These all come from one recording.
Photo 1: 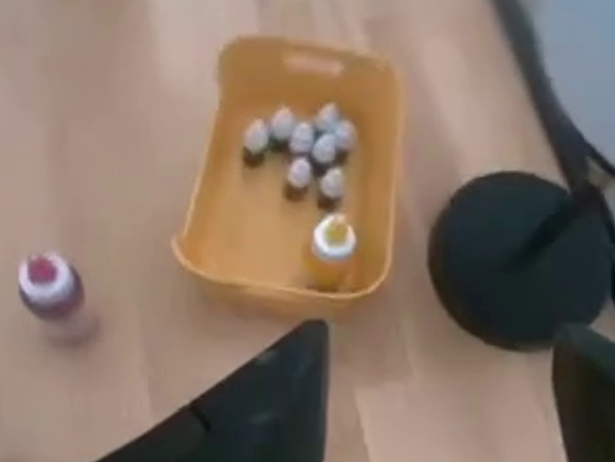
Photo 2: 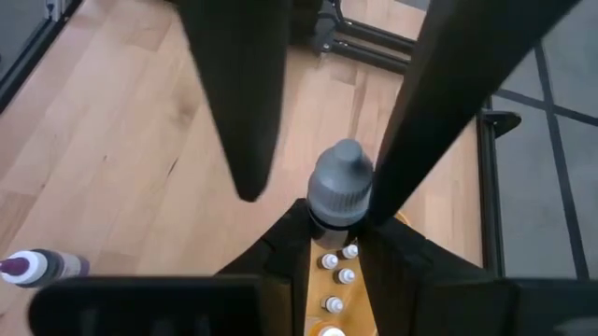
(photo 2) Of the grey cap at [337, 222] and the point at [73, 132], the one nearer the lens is the grey cap at [337, 222].
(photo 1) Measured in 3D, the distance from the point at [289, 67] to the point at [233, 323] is 8 inches.
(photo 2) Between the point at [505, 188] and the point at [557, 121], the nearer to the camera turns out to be the point at [505, 188].
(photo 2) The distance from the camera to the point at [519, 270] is 56 inches.
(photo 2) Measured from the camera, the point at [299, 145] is 19 inches away.
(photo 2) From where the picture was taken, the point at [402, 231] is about 3 inches away.
